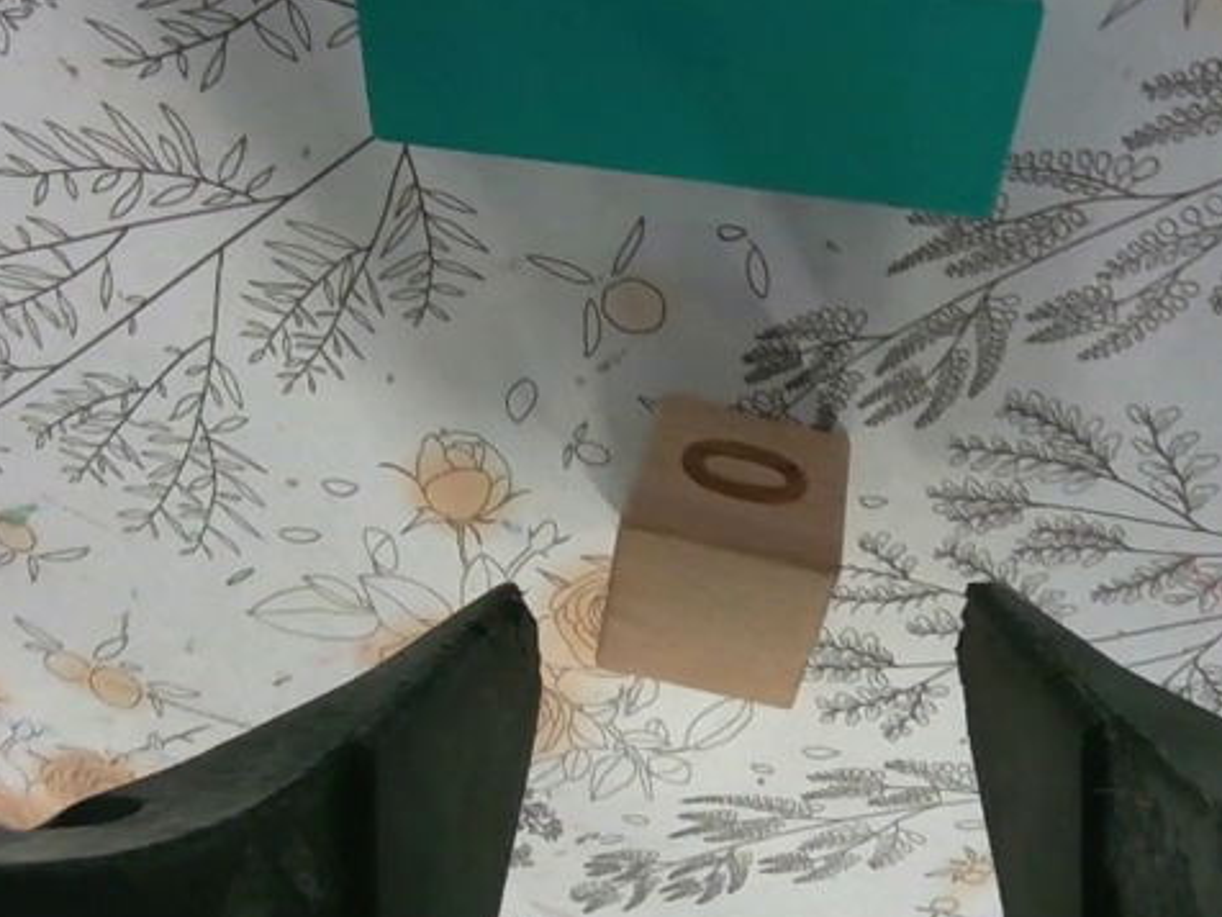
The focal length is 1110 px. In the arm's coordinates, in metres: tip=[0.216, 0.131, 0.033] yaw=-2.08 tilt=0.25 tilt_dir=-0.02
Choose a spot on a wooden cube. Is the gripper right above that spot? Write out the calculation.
Wooden cube: at (725, 563)
Spot straight below the gripper: (753, 585)
Error right in the image ≈ -0.003 m
Error up in the image ≈ 0.004 m
Image right, in the arm's axes = (cos(yaw), sin(yaw)) = (cos(-2.08), sin(-2.08)) = (-0.487, -0.873)
Image up, in the arm's axes = (-sin(yaw), cos(yaw)) = (0.873, -0.487)
Move = error right × image right + error up × image up = -0.003 × (-0.487, -0.873) + 0.004 × (0.873, -0.487) = (0.005, 0.001) m
New position = tip + move = (0.216, 0.131) + (0.005, 0.001) = (0.221, 0.132) m
Distance to move = √(0.005² + 0.001²) = 0.005 m
Lined up (within 0.02 m)? 0.005 < 0.02, so yes
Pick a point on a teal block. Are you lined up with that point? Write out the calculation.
Teal block: at (581, 39)
Spot straight below the gripper: (753, 585)
Error right in the image ≈ -0.020 m
Error up in the image ≈ 0.069 m
Image right, in the arm's axes = (cos(yaw), sin(yaw)) = (cos(-2.08), sin(-2.08)) = (-0.487, -0.873)
Image up, in the arm's axes = (-sin(yaw), cos(yaw)) = (0.873, -0.487)
Move = error right × image right + error up × image up = -0.020 × (-0.487, -0.873) + 0.069 × (0.873, -0.487) = (0.070, -0.016) m
New position = tip + move = (0.216, 0.131) + (0.070, -0.016) = (0.286, 0.115) m
Distance to move = √(0.070² + (-0.016)²) = 0.072 m
Lined up (within 0.02 m)? 0.072 ≥ 0.02, so no
